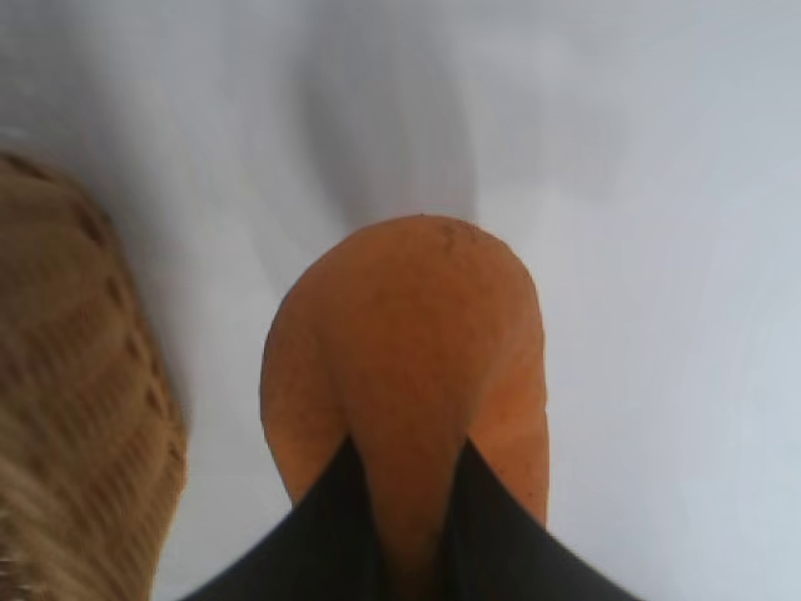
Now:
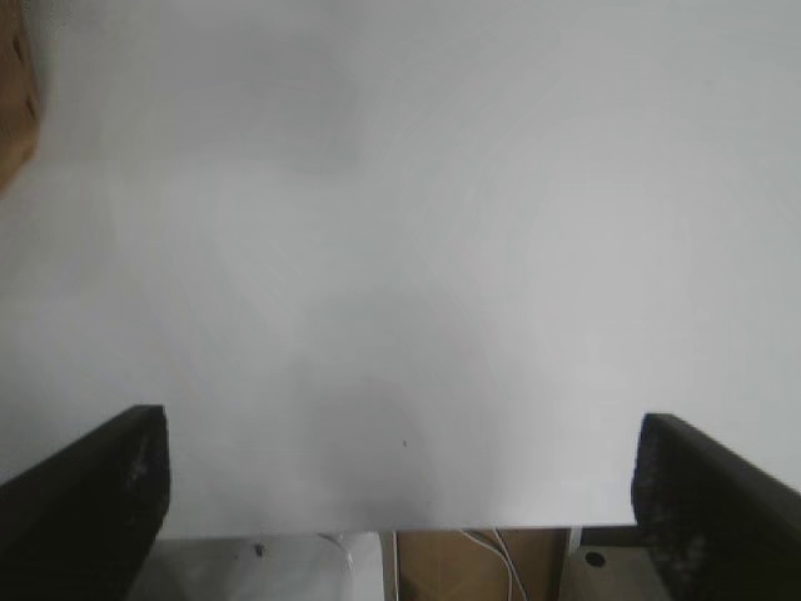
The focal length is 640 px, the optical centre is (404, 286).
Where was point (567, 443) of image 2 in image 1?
out of view
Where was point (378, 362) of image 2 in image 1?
out of view
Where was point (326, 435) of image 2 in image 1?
out of view
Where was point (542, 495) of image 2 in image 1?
out of view
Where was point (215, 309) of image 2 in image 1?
out of view
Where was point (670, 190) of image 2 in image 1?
out of view
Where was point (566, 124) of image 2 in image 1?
out of view
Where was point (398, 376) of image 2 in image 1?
out of view
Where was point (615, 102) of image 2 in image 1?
out of view
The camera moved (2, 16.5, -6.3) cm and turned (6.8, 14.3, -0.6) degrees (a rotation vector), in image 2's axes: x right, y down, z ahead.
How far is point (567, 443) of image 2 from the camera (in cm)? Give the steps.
In image 1: out of view, so can't triangulate
Depth by eye: about 32.3 cm
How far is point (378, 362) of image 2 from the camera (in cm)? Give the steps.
In image 1: out of view, so can't triangulate
Depth by eye: about 31.1 cm
